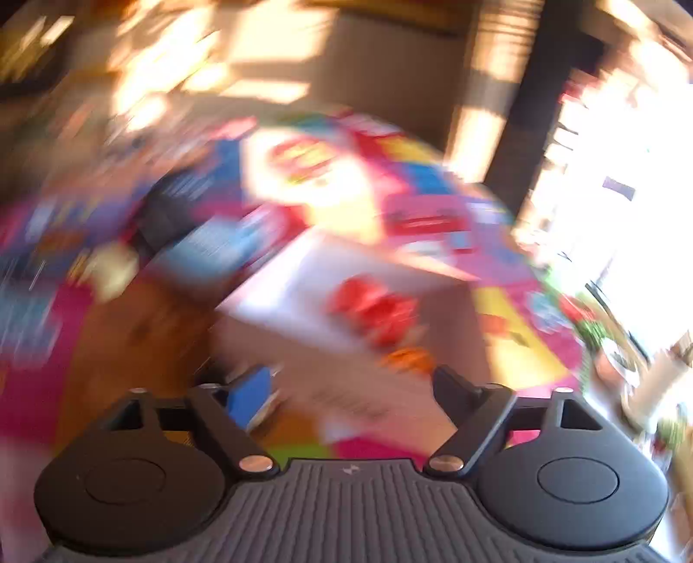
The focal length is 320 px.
Prompt: Estimate the depth separation of the surface at (517, 45) relative to the surface at (527, 374). Round it.
Response: 43 cm.

Prompt: Looking at this photo, what's the depth of the surface at (189, 57)? Round it.
Response: 118 cm.

Prompt: distance from camera to the surface at (343, 37)? Round it.
Response: 116 cm.

Prompt: Give me the depth of the surface at (420, 309). Round it.
Response: 36 cm.

Prompt: does the surface at (369, 303) exceed 70 cm in distance from the camera
Reply YES or NO.
Response: NO.

Prompt: depth of the surface at (170, 290)
Round it.
Response: 29 cm.

